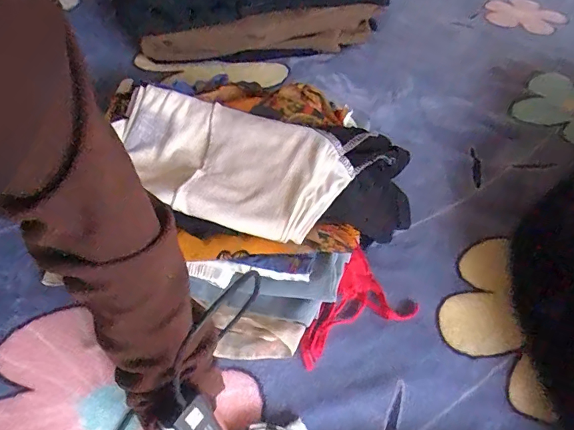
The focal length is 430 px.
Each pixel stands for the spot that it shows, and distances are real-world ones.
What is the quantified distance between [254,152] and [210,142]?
0.157 feet

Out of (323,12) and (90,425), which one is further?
(323,12)

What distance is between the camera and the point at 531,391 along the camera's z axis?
1.230ft

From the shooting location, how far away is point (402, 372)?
38.5 cm

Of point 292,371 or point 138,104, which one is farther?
point 138,104

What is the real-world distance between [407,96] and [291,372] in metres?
0.44

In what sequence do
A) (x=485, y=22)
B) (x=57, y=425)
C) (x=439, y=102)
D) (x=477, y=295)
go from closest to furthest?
(x=57, y=425)
(x=477, y=295)
(x=439, y=102)
(x=485, y=22)

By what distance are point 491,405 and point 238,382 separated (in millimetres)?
221

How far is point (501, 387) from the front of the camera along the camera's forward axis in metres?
0.38

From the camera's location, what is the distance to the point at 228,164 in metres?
0.44

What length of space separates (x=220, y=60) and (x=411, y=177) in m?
0.36

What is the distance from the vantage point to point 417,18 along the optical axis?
0.91m

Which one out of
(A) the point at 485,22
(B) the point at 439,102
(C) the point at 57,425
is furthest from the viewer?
(A) the point at 485,22

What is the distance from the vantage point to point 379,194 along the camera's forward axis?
0.45 metres

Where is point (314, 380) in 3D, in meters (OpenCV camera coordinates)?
(0.025, 0.150, 0.393)

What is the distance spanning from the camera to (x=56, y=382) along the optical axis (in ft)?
1.26

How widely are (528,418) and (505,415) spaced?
0.060 ft

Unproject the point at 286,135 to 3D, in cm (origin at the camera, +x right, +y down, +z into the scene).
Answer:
(-0.1, -8.3, 45.2)

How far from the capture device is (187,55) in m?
0.67

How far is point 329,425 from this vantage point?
372 millimetres

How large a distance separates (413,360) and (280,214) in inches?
6.98

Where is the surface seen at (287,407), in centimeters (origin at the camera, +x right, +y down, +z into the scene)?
(0.0, 17.0, 38.3)

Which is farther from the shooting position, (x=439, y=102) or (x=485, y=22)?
(x=485, y=22)
